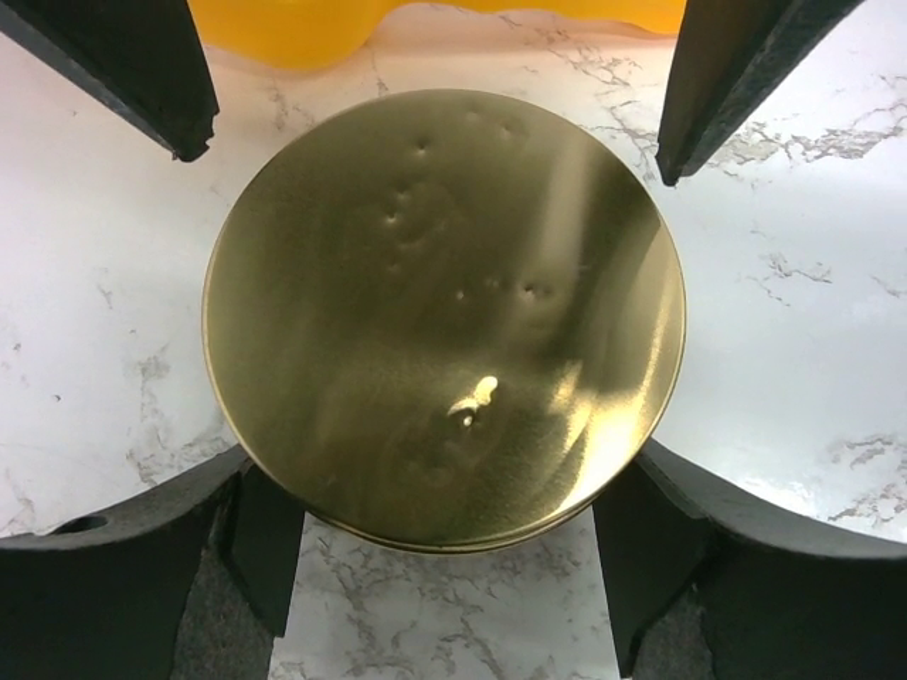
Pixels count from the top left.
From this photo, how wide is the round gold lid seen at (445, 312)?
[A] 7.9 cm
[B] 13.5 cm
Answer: A
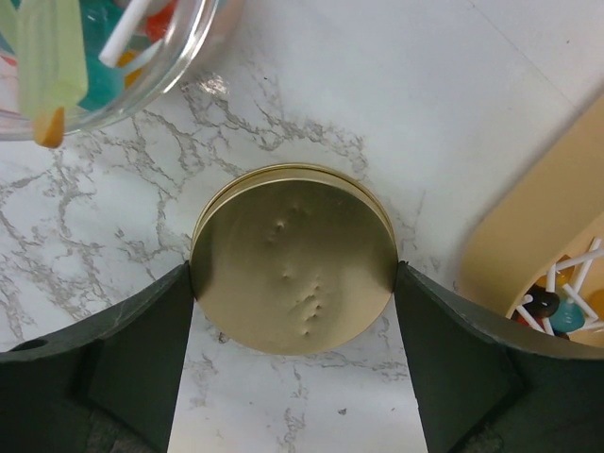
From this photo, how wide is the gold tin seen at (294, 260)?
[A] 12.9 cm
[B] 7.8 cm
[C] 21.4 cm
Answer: B
